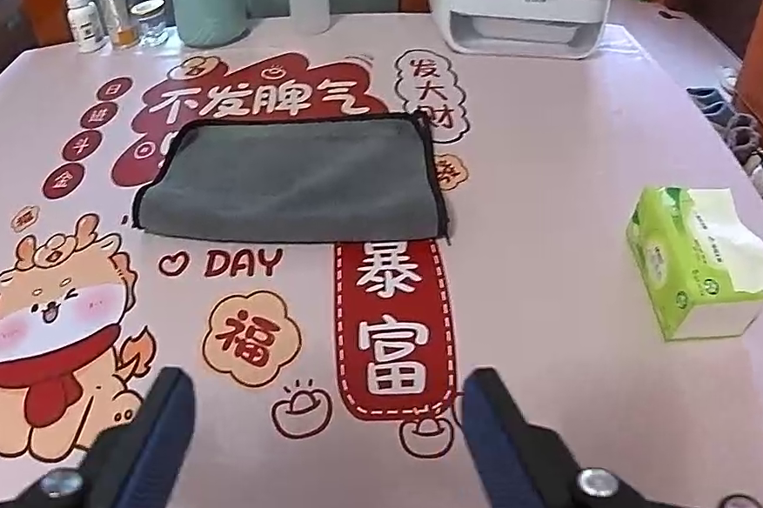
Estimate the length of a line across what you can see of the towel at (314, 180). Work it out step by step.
Actual span ≈ 29.8 cm
Edges: (139, 188), (437, 175)
Span in pixels = √((437 - 139)² + (188 - 175)²) = 298 px
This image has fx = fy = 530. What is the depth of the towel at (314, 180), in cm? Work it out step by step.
Distance = focal length × actual span / span in pixels = 530 × 29.8 / 298 = 53.0 cm
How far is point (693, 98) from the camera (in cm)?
192.8
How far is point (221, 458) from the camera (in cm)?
35.8
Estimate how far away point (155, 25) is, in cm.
79.8
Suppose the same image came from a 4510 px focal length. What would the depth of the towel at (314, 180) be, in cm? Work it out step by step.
Distance = focal length × actual span / span in pixels = 4510 × 29.8 / 298 = 451.0 cm
